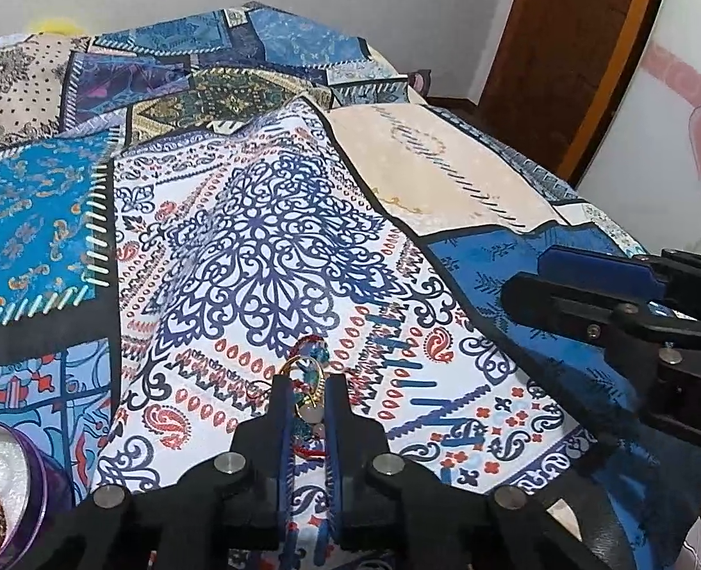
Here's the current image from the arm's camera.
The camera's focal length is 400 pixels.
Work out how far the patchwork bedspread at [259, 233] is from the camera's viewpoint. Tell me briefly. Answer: Roughly 174 mm from the viewpoint.
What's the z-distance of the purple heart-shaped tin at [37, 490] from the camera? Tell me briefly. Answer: Roughly 89 mm from the viewpoint.
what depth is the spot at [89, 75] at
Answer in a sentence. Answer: Its depth is about 422 mm.
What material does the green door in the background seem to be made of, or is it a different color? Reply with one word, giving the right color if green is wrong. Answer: Brown
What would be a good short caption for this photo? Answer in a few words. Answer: Gripper holding jewelry over patchwork bedspread
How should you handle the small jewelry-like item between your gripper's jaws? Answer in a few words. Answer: Grip gently to avoid bending it
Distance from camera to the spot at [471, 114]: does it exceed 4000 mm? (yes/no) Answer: no
